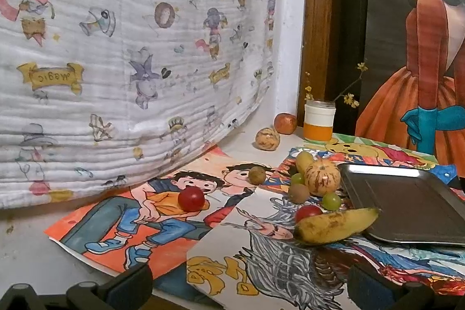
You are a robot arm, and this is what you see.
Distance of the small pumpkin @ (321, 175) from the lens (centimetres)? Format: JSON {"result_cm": 41.2}
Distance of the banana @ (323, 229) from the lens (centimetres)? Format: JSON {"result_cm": 29.5}
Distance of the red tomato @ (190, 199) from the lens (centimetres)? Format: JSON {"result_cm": 35.5}
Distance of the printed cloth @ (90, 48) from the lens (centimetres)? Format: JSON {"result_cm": 24.9}
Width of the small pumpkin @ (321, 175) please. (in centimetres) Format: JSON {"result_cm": 5.0}
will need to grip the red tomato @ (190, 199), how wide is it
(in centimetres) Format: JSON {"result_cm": 3.3}
